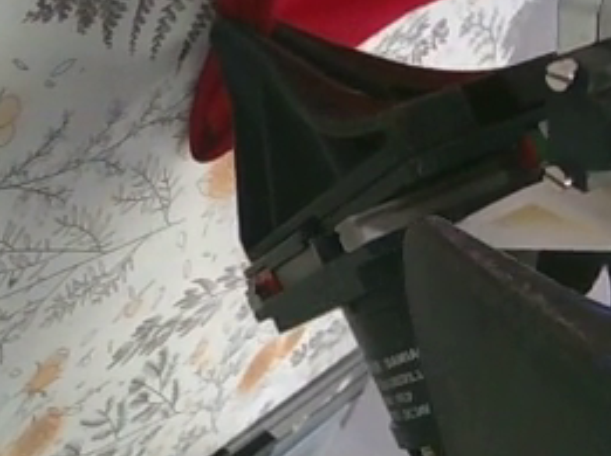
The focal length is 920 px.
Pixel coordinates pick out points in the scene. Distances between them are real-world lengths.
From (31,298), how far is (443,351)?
200 mm

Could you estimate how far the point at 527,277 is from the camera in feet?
0.387

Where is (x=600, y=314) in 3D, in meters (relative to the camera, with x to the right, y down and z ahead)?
(0.031, 0.009, 0.107)

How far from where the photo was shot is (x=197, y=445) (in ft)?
1.803

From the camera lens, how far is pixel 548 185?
0.692ft

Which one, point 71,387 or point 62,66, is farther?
point 71,387

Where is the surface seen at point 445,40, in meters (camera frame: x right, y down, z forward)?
(0.080, -0.109, 0.541)

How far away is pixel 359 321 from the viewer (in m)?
0.240

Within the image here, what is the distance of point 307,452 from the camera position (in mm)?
828

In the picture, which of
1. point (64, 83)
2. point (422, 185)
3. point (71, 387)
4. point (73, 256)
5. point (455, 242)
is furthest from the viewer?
point (71, 387)

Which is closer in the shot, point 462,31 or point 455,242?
point 455,242

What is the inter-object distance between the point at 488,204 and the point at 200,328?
25.3 cm

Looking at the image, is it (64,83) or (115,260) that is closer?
(64,83)

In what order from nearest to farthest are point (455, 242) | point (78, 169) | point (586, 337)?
point (586, 337) < point (455, 242) < point (78, 169)

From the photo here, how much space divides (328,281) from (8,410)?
15.3cm

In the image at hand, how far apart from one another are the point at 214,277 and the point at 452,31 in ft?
0.718

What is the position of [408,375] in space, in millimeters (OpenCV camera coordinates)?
(24, 35, 234)

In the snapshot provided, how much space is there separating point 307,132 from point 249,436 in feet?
1.409

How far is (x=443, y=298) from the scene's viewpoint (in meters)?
0.134

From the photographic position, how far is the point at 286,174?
272 mm

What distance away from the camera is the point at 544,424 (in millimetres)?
102

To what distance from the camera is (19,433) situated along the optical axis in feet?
1.140

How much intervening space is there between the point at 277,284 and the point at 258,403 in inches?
14.32
